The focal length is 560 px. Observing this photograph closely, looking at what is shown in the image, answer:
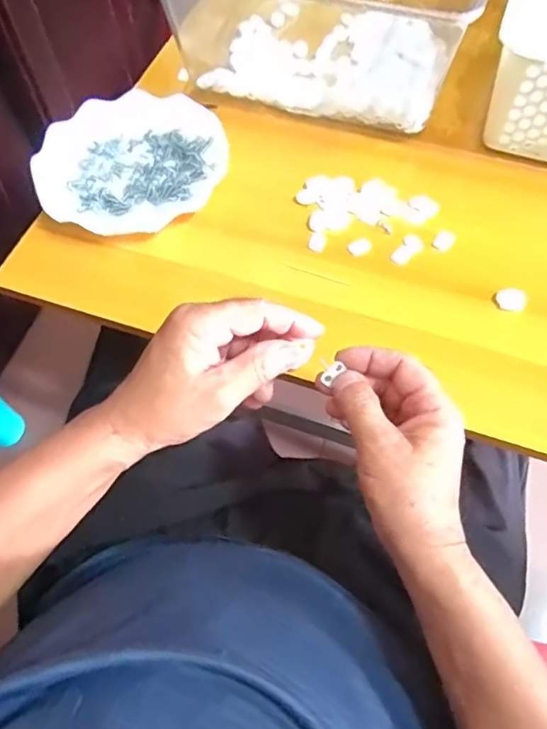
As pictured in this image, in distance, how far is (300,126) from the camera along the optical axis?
1.904ft

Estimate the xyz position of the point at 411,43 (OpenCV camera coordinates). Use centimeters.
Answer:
(16.1, -37.6, 65.8)

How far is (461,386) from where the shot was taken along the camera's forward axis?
0.465 metres

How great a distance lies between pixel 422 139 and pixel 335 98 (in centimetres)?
9.8

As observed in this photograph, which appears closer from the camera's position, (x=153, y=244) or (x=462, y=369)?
(x=462, y=369)

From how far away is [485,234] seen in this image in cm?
50.8

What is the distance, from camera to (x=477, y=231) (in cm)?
51.0

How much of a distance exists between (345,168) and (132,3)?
73.1 cm

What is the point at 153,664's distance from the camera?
269 millimetres

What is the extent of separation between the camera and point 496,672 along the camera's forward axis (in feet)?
0.976

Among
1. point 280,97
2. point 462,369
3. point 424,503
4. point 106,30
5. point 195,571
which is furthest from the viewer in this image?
point 106,30

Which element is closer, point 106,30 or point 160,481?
point 160,481

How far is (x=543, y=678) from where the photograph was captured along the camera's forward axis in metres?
0.297

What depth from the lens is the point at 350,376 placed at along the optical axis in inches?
14.51

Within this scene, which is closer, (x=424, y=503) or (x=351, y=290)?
(x=424, y=503)

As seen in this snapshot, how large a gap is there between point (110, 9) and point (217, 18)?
1.465 ft

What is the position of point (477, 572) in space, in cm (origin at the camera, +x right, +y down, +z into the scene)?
(11.5, 11.8, 31.9)

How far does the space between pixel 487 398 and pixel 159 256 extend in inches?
12.45

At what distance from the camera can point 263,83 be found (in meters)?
0.601

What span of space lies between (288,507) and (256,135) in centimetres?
36.3

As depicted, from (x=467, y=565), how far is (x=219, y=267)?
33.0cm

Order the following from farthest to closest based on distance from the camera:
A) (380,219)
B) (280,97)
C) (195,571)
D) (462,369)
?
(280,97)
(380,219)
(462,369)
(195,571)

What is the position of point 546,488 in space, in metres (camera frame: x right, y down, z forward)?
(0.576, 0.262, 1.188)
